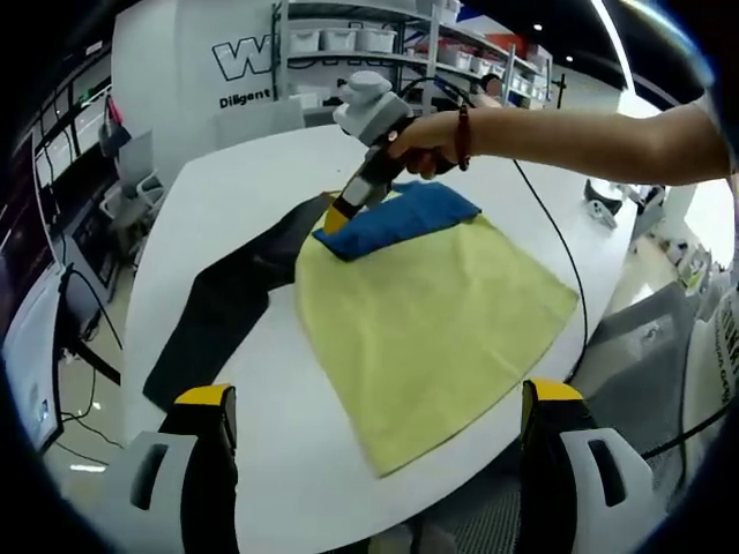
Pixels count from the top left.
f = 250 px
1. The surface at (422,109) is how far from the camera? In millimeters, please.
2196 millimeters
2. camera to the surface at (404,200) distance pls
In millimeters, please.
438 millimeters
3. Quick one: depth of the surface at (504,254)? In millimeters, please.
352 millimeters
4. Given 200 millimeters, is the surface at (555,230) nearer the camera than that? (Y/N)
N
5. What's the z-distance of the surface at (277,210) from the camera? In millimeters, please.
416 millimeters
6. How much further from the lens than the surface at (549,232) is the surface at (318,162)? In millimeters, please.
175 millimeters
